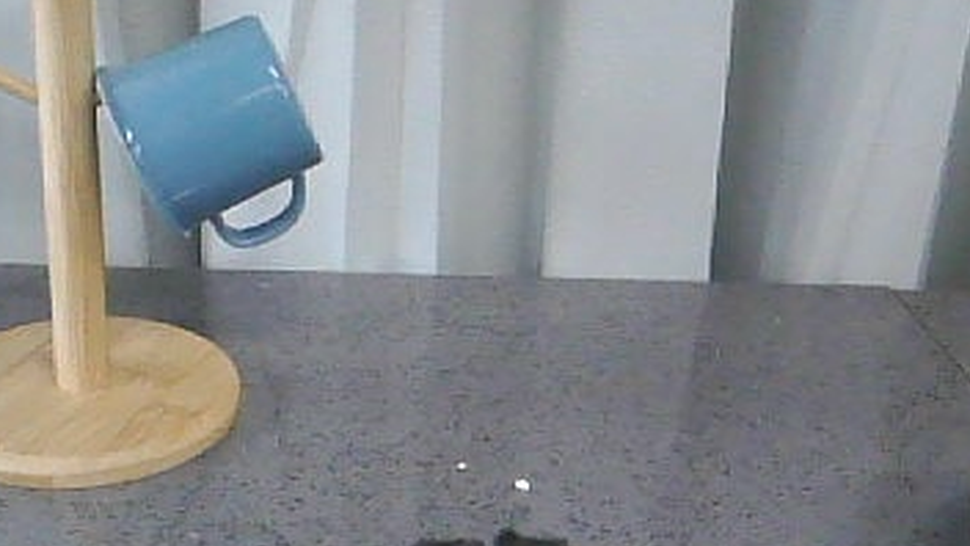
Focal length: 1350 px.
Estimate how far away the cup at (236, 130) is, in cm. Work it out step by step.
Real span: about 6.5 cm
Edge pixels: (142, 174), (298, 103)
Span in pixels = sqrt((298 - 142)^2 + (174 - 103)^2) = 171 px
Depth = focal length * real span / span in pixels = 1350 * 6.5 / 171 = 51.3 cm
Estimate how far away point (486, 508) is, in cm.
53.9
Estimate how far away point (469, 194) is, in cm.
74.0
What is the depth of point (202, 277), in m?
0.722
